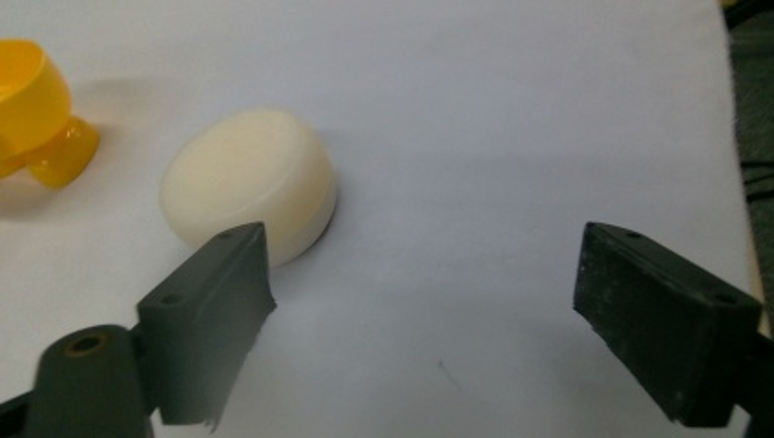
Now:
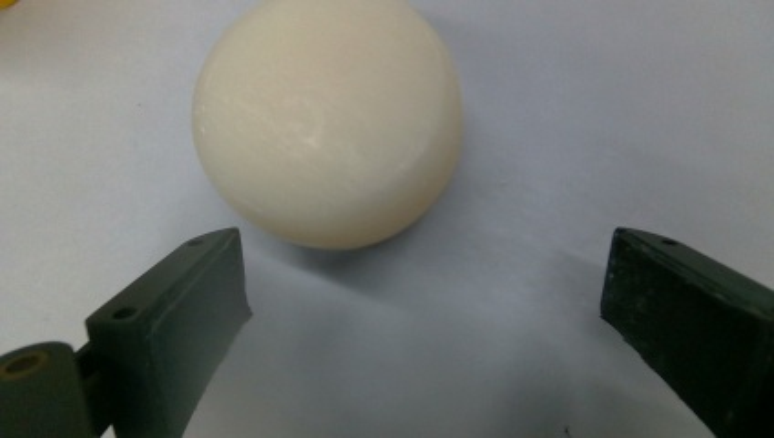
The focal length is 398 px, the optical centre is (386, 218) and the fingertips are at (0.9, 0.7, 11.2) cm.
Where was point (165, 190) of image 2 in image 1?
[146, 269]
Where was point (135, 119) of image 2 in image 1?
[134, 228]
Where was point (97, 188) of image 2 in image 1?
[100, 278]
